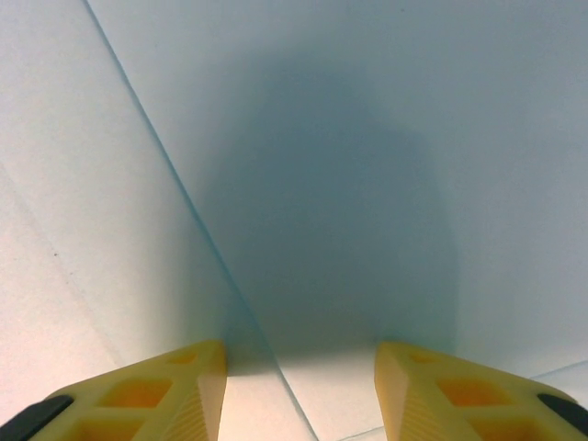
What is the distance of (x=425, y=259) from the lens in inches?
3.41

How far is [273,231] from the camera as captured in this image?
0.088 metres

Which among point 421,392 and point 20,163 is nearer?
point 421,392

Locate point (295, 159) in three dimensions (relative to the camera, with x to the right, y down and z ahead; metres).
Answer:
(0.000, -0.015, 0.083)

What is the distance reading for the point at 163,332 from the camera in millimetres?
97

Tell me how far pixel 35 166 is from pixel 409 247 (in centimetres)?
9.4

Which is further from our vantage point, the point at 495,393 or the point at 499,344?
the point at 499,344

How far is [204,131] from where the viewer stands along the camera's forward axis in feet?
0.275

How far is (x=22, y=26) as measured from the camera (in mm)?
81

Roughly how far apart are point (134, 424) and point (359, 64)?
0.264 ft

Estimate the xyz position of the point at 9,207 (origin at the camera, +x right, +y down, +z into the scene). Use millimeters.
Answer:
(-74, -4, 92)

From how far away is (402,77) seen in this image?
7.8cm

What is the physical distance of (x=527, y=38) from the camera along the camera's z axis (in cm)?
7.4

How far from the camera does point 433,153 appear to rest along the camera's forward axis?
0.081 meters

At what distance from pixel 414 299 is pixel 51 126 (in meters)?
0.098

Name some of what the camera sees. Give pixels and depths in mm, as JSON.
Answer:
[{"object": "sheet", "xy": [349, 138], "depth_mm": 81}]

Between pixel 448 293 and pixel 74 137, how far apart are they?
9.9cm
